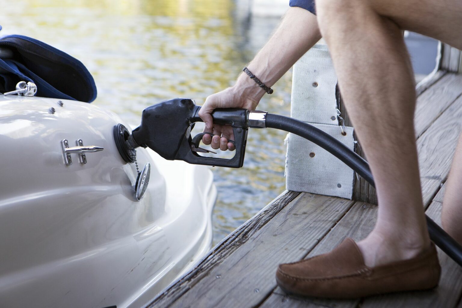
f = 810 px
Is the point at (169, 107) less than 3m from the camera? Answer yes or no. yes
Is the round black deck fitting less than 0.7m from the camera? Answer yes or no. no
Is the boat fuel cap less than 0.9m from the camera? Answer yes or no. no
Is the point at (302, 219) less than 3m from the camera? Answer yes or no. yes
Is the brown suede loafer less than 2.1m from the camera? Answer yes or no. yes
